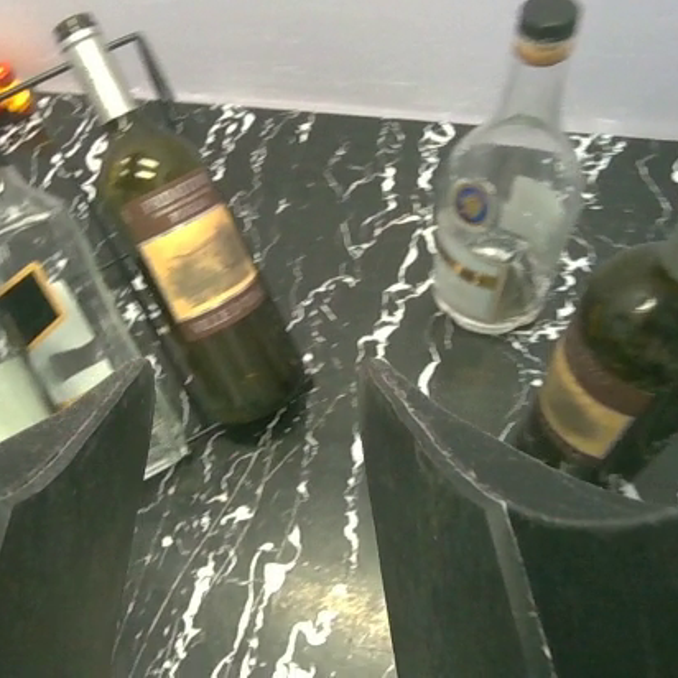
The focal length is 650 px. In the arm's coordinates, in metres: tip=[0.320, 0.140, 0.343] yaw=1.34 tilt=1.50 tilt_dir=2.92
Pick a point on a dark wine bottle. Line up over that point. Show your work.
Dark wine bottle: at (667, 316)
Spot straight below the gripper: (345, 618)
Error right in the picture ≈ 0.153 m
Error up in the picture ≈ 0.077 m
Picture right, in the arm's axes = (cos(yaw), sin(yaw)) = (cos(1.34), sin(1.34)) = (0.229, 0.973)
Picture up, in the arm's axes = (-sin(yaw), cos(yaw)) = (-0.973, 0.229)
Move = error right · picture right + error up · picture up = 0.153 · (0.229, 0.973) + 0.077 · (-0.973, 0.229) = (-0.040, 0.167) m
Goal = tip + move = (0.320, 0.140) + (-0.040, 0.167) = (0.280, 0.307) m
Length of the move = √((-0.040)² + 0.167²) = 0.172 m
Already lined up (within 0.02 m)? 0.172 ≥ 0.02, so no
